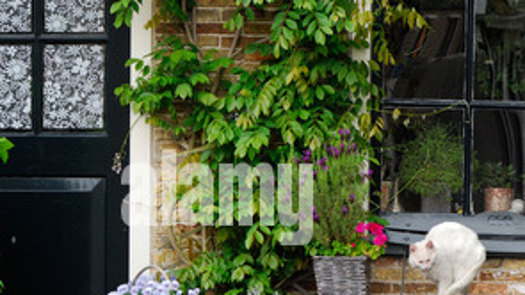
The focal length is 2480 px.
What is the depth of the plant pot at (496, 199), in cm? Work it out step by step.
Edges: (483, 199), (513, 199)
Physical size: about 17.0 cm
Apparent size = 513 - 483 = 30 px
Distance from the camera = focal length * physical size / apparent size = 2480 * 17.0 / 30 = 1405.3 cm
